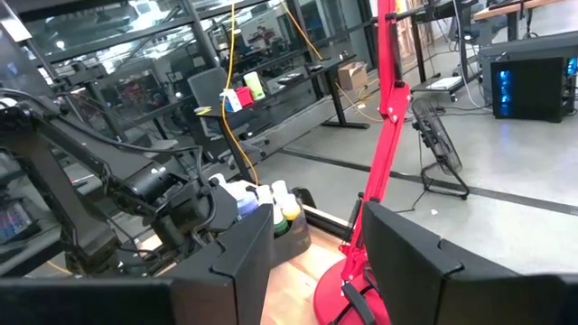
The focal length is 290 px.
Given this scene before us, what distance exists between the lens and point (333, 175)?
98.37 inches

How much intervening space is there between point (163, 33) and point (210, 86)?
3.236 ft

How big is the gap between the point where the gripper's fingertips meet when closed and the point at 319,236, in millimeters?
484

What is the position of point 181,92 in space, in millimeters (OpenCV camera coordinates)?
(-1415, -875, 3664)

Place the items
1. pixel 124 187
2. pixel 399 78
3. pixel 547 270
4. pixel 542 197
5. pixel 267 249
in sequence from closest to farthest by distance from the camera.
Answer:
1. pixel 267 249
2. pixel 399 78
3. pixel 124 187
4. pixel 547 270
5. pixel 542 197

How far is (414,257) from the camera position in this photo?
70 mm

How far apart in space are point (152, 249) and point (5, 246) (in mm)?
492

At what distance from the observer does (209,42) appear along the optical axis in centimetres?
360.9

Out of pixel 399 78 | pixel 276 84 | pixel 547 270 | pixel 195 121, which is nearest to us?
pixel 399 78

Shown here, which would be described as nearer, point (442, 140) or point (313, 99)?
point (442, 140)

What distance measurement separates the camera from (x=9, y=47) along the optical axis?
3.134 feet

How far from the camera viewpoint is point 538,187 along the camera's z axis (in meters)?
1.623

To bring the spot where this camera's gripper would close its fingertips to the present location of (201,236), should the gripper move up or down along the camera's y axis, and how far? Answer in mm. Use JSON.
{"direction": "down", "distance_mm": 80}

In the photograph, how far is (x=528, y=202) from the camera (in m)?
1.552

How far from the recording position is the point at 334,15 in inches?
174.39

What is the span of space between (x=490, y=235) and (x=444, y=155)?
19.24 inches

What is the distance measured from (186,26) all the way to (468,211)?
359.8 cm

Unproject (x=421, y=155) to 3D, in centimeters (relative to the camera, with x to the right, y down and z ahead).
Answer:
(100.3, -5.2, 232.0)

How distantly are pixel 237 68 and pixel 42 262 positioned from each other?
3392 millimetres

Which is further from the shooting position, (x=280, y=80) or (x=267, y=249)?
(x=280, y=80)

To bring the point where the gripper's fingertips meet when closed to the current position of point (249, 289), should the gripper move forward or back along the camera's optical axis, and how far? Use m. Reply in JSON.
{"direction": "back", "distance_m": 0.039}

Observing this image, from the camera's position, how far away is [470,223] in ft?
5.115

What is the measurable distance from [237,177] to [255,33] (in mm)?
2085

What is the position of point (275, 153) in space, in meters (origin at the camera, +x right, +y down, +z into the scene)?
(-0.228, -0.107, 3.397)

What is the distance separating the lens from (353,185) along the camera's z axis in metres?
2.256

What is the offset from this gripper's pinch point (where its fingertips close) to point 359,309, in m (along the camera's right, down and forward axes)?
(0.067, 0.157, 0.239)

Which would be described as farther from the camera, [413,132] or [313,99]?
[313,99]
